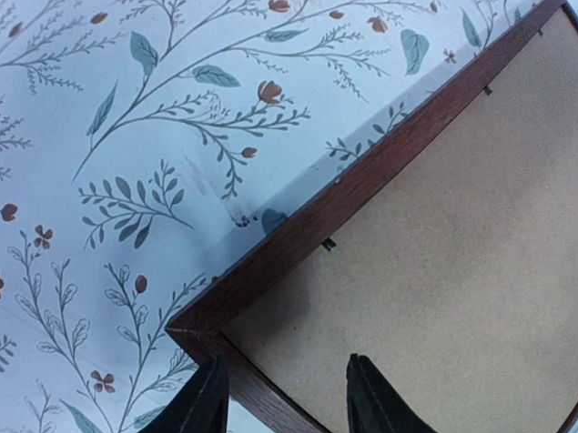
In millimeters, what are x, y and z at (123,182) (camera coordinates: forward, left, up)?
(123, 73, 15)

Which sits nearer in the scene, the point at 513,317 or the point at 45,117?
the point at 45,117

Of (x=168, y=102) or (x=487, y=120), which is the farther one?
(x=487, y=120)

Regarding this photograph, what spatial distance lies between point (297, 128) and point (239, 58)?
44 millimetres

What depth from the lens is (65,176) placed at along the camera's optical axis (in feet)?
0.386

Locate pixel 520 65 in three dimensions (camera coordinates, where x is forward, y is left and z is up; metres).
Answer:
(0.157, -0.162, 0.105)

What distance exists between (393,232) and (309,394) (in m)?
0.085

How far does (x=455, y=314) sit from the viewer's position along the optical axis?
0.141m

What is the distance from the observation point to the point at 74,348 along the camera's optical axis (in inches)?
4.58

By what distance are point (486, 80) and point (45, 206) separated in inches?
9.60

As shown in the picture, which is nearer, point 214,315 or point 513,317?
point 214,315

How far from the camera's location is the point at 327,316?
129 mm

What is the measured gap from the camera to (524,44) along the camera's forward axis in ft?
0.511

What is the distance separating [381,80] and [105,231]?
152 millimetres

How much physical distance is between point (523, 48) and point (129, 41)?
25.8 centimetres

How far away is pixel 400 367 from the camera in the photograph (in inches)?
5.34

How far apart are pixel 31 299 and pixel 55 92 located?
104mm

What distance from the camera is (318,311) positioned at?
5.07 inches

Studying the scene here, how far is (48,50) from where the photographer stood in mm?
115

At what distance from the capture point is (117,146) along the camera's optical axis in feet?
0.402

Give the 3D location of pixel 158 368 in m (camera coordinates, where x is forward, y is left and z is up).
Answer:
(0.124, 0.060, -0.071)
